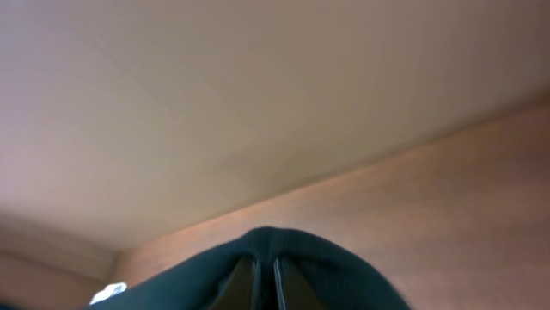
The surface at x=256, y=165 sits 62.7 cm from the camera.
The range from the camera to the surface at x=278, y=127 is 52.8 cm.
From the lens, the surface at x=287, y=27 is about 37.4 cm away.
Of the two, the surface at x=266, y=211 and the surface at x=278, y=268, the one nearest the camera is the surface at x=278, y=268.
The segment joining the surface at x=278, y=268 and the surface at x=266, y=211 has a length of 65.7 cm.
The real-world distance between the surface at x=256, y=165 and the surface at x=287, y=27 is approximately 32.6 cm.
